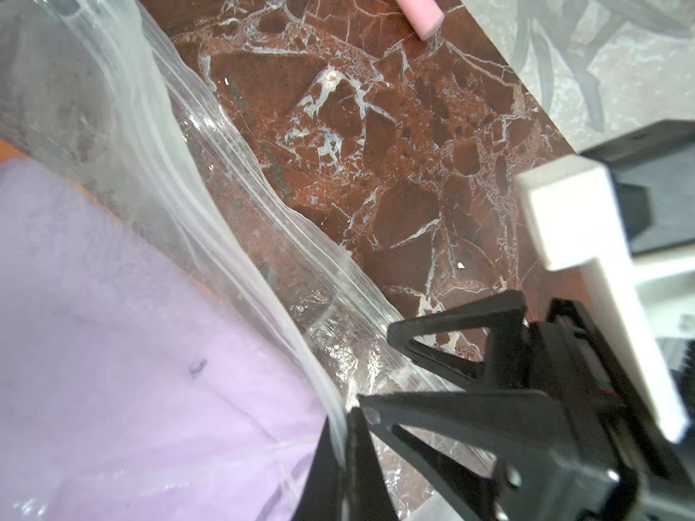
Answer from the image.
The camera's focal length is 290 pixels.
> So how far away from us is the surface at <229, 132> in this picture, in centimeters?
Approx. 22.7 centimeters
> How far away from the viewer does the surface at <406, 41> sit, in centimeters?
Approx. 28.1 centimeters
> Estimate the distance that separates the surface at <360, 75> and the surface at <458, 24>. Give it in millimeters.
Approx. 131 millimeters
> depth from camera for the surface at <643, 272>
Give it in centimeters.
Approx. 9.0 centimeters
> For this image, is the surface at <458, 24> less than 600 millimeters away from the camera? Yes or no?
Yes
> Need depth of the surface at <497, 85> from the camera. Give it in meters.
Approx. 0.309 meters
